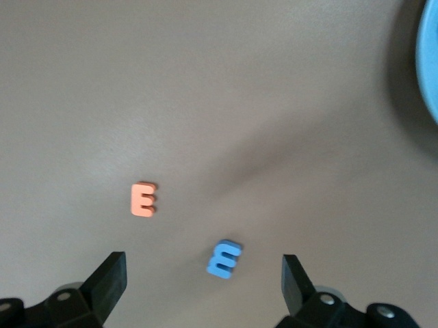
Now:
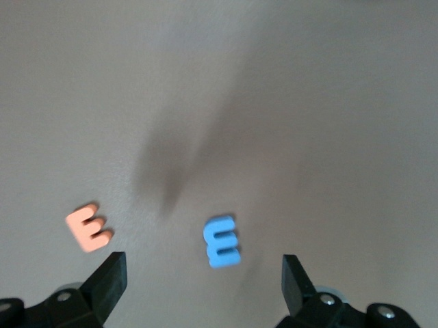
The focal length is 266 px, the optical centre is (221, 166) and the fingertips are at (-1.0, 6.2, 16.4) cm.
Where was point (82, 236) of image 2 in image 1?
[135, 203]
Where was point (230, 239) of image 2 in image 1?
[230, 261]
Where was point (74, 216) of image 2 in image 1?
[138, 187]
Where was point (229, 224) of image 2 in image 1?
[236, 251]
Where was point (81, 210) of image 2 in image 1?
[144, 185]
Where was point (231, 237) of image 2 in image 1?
[232, 260]
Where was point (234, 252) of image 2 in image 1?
[227, 270]
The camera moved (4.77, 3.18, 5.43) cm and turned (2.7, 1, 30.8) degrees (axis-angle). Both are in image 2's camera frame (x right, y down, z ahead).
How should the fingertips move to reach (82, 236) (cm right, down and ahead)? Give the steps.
In image 1: (135, 203)
Lens distortion: small
With the camera's turn undone = (135, 203) rotated by (-2.7, -1, -30.8) degrees = (164, 256)
Disparity in x = 164 - 82 = 82 px
Pixels from centre = 164 - 221 = -57 px
Depth = (focal length × move right - pixels from centre × move ahead) / disparity = (266 × 4.77 - (-57) × 5.43) / 82 = (1268.82 - (-309.51)) / 82 = 1578.33 / 82 = 19.2 cm
Right of the camera = (x - centre x) × depth / focal length = (82 - 221) × 19.2 / 266 = -10.0 cm
Down from the camera = (y - centre y) × depth / focal length = (236 - 166) × 19.2 / 266 = 5.1 cm
Offset = (right, down, depth) - fingertips = (-10.0, 5.1, 19.2) - (-1.0, 6.2, 16.4) = (-9.0, -1.1, 2.8) cm
Between the fingers? no
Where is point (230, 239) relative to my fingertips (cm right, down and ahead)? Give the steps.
In image 1: (230, 261)
Lens distortion: small
With the camera's turn undone = (230, 261) rotated by (-2.7, -1, -30.8) degrees = (277, 257)
Disparity in x = 277 - 230 = 47 px
Pixels from centre = 277 - 221 = 56 px
Depth = (focal length × move right - pixels from centre × move ahead) / disparity = (266 × 4.77 - 56 × 5.43) / 47 = (1268.82 - 304.08) / 47 = 964.74 / 47 = 20.5 cm
Right of the camera = (x - centre x) × depth / focal length = (230 - 221) × 20.5 / 266 = 0.7 cm
Down from the camera = (y - centre y) × depth / focal length = (239 - 166) × 20.5 / 266 = 5.6 cm
Offset = (right, down, depth) - fingertips = (0.7, 5.6, 20.5) - (-1.0, 6.2, 16.4) = (1.7, -0.6, 4.1) cm
Between the fingers? no
